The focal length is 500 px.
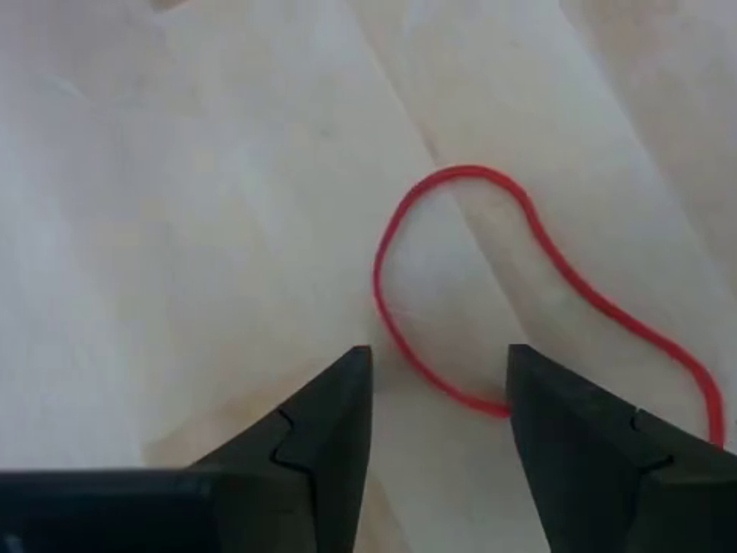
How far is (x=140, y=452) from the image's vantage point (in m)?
0.123

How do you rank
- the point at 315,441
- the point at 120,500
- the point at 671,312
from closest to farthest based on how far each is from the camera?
the point at 120,500, the point at 315,441, the point at 671,312

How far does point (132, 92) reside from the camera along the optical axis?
0.127 metres

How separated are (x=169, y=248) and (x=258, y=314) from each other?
0.028 meters

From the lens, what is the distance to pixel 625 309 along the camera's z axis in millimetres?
114

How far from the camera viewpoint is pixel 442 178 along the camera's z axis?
0.119 m

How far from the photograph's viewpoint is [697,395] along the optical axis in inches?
4.39

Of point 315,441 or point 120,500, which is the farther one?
point 315,441

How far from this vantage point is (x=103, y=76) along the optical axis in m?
0.128

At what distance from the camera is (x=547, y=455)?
8.2 centimetres

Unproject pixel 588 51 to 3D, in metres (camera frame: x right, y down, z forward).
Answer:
(0.053, -0.055, 0.117)

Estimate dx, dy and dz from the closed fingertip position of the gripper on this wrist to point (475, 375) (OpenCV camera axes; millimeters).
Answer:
(9, 3, 7)

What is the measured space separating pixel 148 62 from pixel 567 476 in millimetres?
132

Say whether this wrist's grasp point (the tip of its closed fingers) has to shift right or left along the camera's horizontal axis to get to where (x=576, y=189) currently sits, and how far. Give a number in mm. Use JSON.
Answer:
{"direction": "right", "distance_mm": 34}

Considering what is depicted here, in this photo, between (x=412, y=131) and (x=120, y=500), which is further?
(x=412, y=131)

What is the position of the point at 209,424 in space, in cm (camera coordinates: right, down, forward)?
(-3.8, 3.6, 12.2)

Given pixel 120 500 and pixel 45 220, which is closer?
pixel 120 500

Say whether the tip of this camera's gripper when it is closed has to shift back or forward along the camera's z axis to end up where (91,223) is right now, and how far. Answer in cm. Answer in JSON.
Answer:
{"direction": "forward", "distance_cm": 1.8}

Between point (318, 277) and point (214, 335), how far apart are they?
0.029 meters

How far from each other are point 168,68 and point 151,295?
57 mm

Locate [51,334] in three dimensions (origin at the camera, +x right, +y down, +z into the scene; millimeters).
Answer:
(-78, 14, 127)

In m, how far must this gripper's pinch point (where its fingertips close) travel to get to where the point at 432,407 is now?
0.014

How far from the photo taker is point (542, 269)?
0.380ft

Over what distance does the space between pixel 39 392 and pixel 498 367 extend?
113 millimetres

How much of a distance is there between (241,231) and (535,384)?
7.7 centimetres

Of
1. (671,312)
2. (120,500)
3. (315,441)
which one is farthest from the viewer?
(671,312)

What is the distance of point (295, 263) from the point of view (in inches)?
4.80
